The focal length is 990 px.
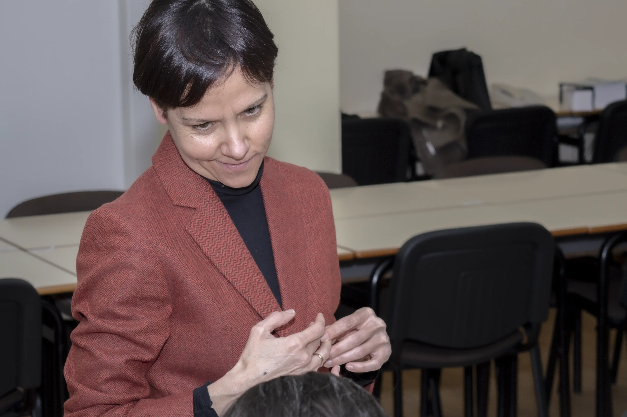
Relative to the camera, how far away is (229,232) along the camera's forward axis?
4.46ft

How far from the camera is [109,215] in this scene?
1.26 m

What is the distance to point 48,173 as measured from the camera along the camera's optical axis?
4385 millimetres

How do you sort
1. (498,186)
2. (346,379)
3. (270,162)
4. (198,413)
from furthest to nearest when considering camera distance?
(498,186)
(270,162)
(198,413)
(346,379)

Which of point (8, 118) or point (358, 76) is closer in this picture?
point (8, 118)

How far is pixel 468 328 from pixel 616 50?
15.2 feet

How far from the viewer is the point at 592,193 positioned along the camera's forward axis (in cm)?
363

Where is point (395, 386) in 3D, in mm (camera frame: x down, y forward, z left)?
(538, 3001, -247)

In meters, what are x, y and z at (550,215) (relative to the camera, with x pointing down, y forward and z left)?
(0.02, 3.29, -0.79)

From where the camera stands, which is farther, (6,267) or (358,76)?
(358,76)

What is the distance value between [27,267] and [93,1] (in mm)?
1813

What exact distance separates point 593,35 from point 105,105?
3.82 metres

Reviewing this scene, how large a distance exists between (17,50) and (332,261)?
3098 millimetres

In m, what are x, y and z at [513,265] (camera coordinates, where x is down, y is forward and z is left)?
(0.16, 2.83, -0.58)

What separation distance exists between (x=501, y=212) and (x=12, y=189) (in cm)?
218

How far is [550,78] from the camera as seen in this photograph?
264 inches

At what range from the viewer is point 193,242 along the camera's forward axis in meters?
1.33

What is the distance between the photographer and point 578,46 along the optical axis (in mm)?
6773

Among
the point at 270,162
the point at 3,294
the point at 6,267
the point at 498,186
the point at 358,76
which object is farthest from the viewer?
the point at 358,76

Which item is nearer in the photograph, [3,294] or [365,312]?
[365,312]

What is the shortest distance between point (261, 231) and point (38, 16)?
3.12 meters

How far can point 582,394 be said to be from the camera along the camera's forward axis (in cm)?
393

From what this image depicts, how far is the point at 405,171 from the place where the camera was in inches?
194
